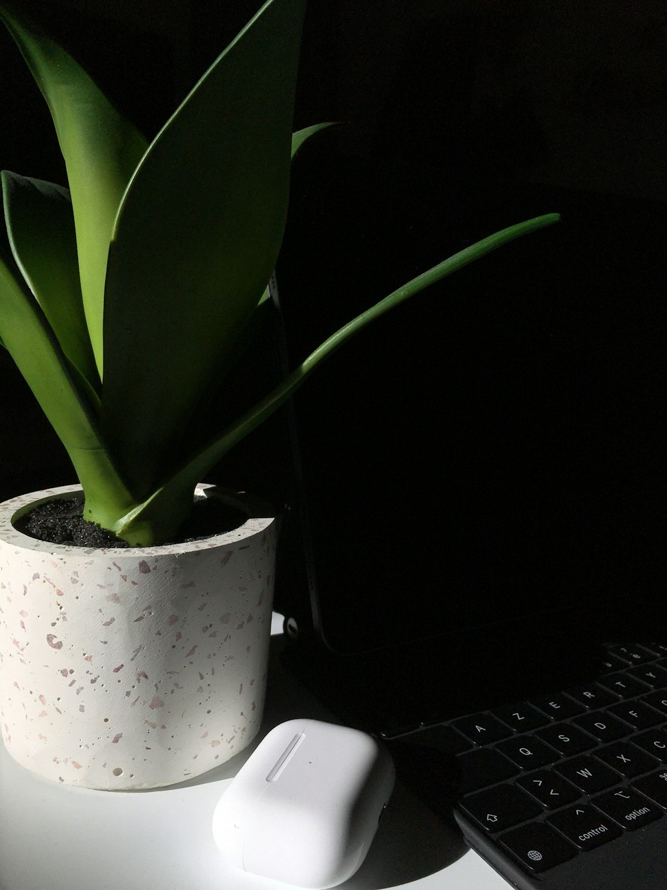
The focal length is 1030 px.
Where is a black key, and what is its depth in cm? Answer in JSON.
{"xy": [500, 807], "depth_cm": 34.5}
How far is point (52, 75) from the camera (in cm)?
34.7
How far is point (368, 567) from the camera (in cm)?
44.3
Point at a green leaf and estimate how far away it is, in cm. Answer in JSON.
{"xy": [300, 374], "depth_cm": 36.0}
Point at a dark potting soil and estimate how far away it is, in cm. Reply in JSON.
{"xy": [91, 535], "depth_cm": 36.6}
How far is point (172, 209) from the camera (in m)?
0.323
